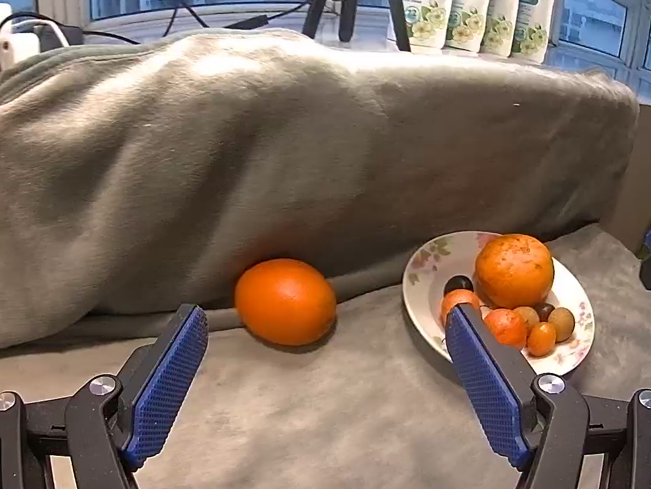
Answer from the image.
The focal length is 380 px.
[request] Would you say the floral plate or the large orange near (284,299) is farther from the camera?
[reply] the floral plate
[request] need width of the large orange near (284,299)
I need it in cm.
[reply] 7.4 cm
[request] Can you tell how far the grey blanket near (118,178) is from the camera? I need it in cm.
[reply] 19.8 cm
